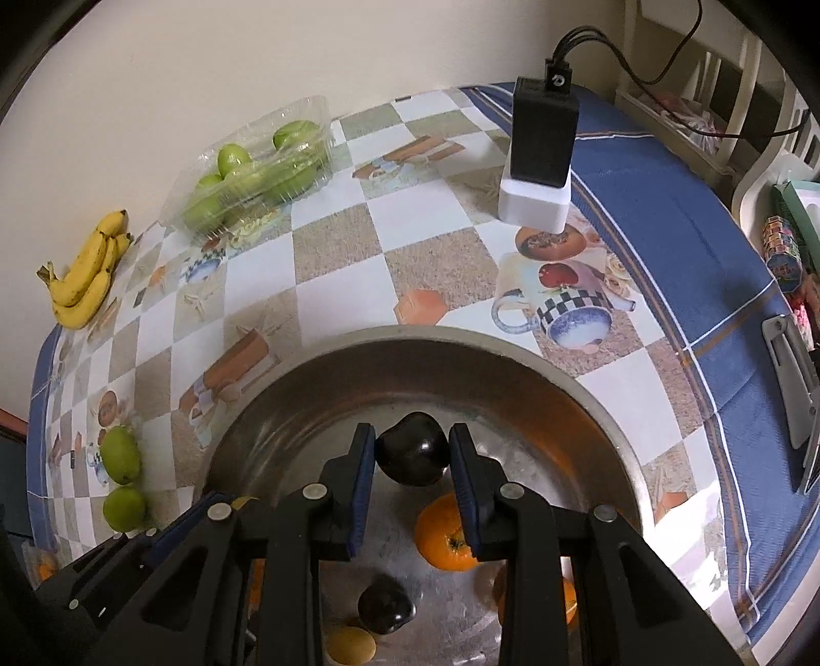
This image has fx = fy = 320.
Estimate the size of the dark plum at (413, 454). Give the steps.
True size ≈ 2.9 cm
Opposite edges: (385, 474), (444, 432)
Size in the image = sqrt((444 - 385)^2 + (474 - 432)^2) = 72 px
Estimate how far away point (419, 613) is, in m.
0.124
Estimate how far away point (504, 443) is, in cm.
14.9
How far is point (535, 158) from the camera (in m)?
0.155
